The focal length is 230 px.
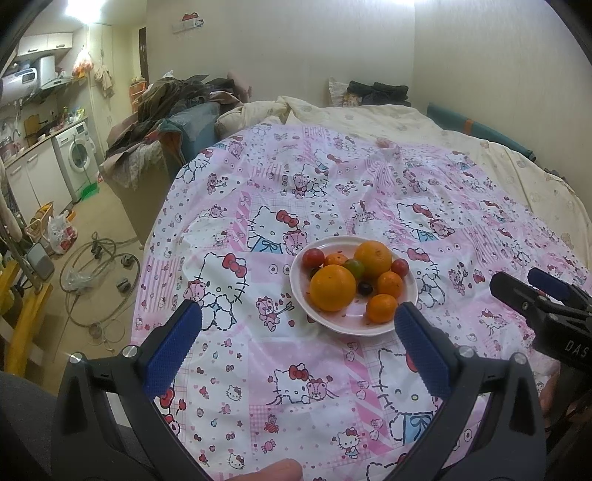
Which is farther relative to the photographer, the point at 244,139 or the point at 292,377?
the point at 244,139

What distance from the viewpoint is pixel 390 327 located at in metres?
0.260

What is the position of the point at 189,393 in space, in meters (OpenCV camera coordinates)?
(-0.119, 0.172, 0.188)

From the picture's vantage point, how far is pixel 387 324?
27.3 cm

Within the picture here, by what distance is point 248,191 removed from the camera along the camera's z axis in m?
0.483

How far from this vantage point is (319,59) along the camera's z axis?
4.132 feet

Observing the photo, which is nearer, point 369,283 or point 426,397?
point 426,397

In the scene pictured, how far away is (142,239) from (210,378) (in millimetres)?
921

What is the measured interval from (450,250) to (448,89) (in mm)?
1475

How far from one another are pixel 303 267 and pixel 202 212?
23.3cm

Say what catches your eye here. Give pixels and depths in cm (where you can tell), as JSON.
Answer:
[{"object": "green tomato", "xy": [355, 268], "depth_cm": 32.0}, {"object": "cream duvet", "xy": [407, 114], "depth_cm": 114.0}, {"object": "pink Hello Kitty cloth", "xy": [333, 184], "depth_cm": 56.1}, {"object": "white plate", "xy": [370, 326], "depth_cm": 28.1}, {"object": "dark grape", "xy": [366, 288], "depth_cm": 32.6}, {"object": "washing machine", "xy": [77, 151]}]

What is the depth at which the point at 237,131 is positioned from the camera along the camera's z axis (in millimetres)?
801

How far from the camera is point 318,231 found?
1.418 ft

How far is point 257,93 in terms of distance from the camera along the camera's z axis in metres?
1.323

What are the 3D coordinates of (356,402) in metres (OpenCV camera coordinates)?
(0.067, 0.187, 0.203)

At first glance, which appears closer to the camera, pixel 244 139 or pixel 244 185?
pixel 244 185

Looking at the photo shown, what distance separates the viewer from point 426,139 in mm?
951

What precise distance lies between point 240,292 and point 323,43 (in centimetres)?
172.6
